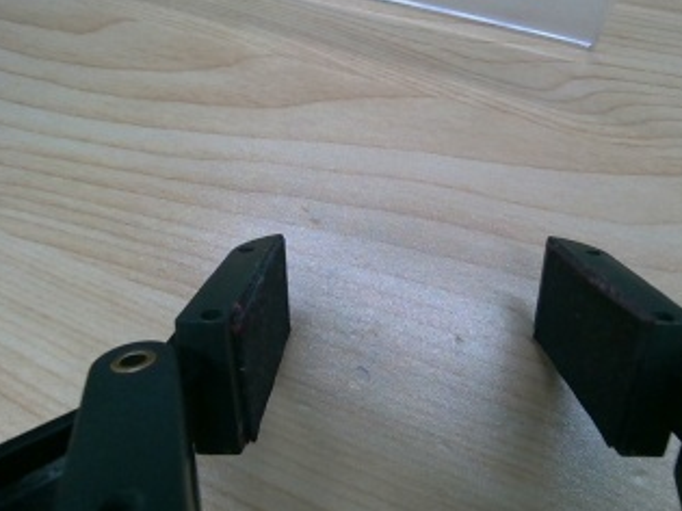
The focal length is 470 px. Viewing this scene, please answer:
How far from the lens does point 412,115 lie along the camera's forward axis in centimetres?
13.6

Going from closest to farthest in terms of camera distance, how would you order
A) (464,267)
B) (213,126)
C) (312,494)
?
(312,494), (464,267), (213,126)

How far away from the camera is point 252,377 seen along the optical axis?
73 millimetres

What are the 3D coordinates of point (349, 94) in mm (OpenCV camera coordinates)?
(3, -49, 142)

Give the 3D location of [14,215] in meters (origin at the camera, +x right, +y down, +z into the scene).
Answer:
(-0.084, -0.010, 0.128)

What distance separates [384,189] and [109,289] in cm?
7.1

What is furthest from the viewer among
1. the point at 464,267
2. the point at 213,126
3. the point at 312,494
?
the point at 213,126

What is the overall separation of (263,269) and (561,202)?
0.267 ft

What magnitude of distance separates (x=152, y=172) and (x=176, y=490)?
0.102m

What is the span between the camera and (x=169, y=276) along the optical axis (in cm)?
11.6

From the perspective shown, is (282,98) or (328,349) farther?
(282,98)

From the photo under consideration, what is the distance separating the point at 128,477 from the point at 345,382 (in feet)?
0.183

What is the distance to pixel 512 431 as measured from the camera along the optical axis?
92 mm

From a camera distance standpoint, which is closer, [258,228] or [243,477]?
[243,477]

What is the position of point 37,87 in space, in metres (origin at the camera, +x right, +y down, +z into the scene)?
(-0.093, -0.052, 0.152)

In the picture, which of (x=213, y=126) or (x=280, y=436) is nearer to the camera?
(x=280, y=436)

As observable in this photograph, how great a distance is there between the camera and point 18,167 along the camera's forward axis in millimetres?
136

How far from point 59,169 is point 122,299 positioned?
4.8 centimetres

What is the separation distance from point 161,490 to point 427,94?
0.125 metres

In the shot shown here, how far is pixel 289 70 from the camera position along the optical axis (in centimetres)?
14.9

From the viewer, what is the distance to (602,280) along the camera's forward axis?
2.67 inches

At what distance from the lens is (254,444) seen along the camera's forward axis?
0.314 ft

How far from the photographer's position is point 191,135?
13.8cm
